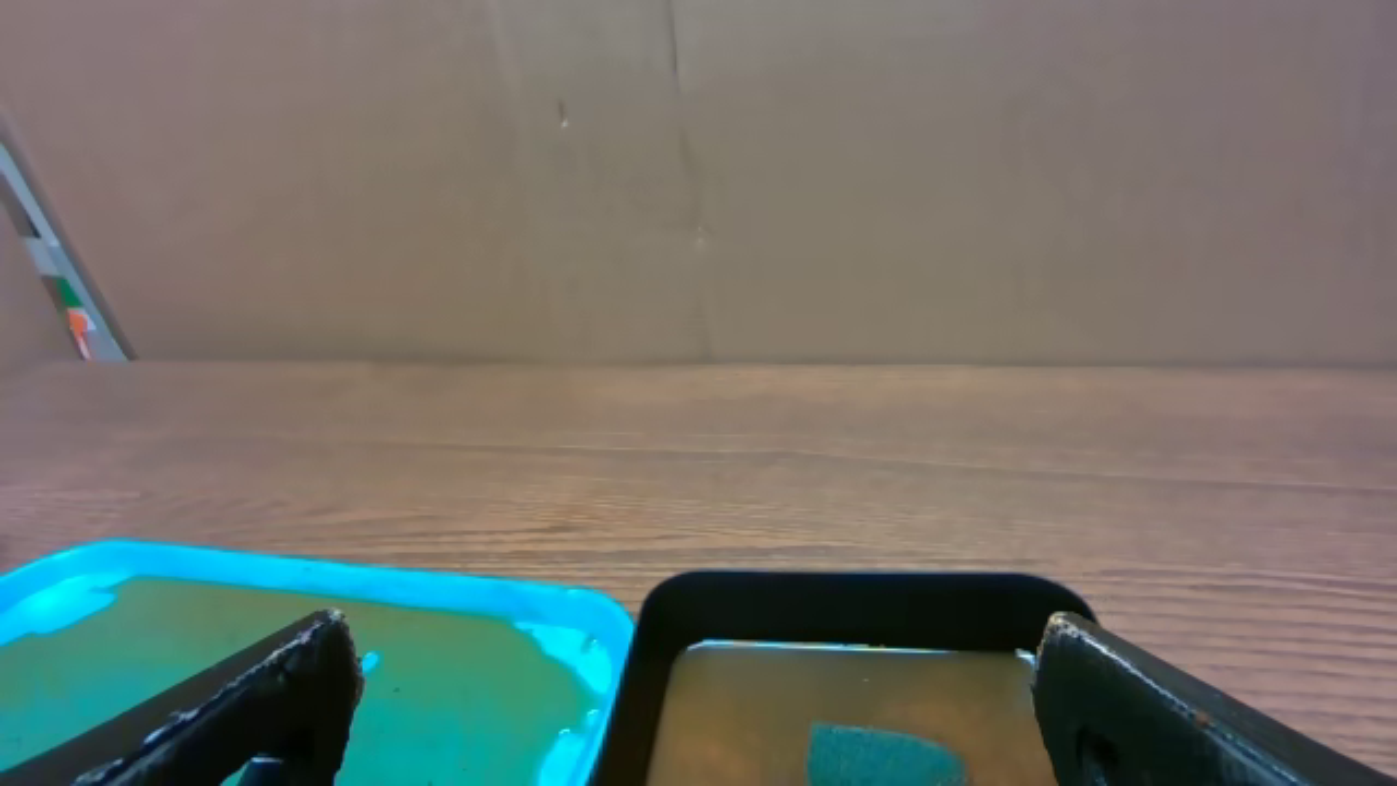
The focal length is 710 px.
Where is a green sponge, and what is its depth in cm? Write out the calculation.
Pixel: (856, 754)
Edge pixels: (808, 754), (954, 754)
Apparent span = 954 - 808 = 146 px
True span ≈ 5.0 cm
Depth = focal length * true span / apparent span = 710 * 5.0 / 146 = 24.3 cm
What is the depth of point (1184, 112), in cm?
47.9
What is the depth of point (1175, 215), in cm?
50.9
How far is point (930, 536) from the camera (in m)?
0.402
